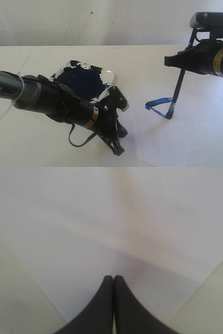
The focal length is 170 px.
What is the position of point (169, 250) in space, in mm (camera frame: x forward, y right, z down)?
(146, 49, 7)

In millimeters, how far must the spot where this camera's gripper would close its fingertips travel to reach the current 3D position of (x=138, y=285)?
24

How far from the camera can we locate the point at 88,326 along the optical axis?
0.063m

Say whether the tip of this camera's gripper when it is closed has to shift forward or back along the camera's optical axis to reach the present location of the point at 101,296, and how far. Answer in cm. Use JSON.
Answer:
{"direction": "back", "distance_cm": 3.2}

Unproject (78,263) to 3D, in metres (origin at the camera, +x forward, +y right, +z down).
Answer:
(0.135, -0.026, 0.017)

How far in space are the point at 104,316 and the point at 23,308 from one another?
0.079 meters

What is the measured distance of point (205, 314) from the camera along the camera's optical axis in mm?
130

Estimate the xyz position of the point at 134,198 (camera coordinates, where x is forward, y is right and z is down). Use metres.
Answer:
(0.161, 0.022, -0.041)

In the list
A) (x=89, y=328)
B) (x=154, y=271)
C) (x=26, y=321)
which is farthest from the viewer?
(x=154, y=271)

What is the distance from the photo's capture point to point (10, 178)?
0.156 m

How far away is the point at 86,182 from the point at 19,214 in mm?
65

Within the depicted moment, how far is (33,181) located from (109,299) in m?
0.131

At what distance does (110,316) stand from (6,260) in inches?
3.95

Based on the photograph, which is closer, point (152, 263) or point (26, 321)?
point (26, 321)

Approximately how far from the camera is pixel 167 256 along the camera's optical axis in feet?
0.473

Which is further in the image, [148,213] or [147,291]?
[148,213]

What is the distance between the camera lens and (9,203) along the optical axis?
0.484ft

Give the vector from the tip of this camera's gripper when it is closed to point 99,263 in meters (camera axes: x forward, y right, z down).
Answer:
(0.017, -0.011, -0.015)

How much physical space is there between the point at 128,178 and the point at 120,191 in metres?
0.018

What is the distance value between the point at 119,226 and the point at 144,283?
0.169ft

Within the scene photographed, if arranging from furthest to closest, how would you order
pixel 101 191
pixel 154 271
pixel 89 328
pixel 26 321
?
pixel 101 191 > pixel 154 271 > pixel 26 321 > pixel 89 328

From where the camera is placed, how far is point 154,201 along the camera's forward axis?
0.531 feet

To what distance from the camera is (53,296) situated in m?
0.125

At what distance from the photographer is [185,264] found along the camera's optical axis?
143 millimetres

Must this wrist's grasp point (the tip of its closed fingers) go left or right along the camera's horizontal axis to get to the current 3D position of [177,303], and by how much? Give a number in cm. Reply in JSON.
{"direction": "right", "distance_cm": 4.9}

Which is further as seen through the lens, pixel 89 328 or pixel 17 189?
pixel 17 189

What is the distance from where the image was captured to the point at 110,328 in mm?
62
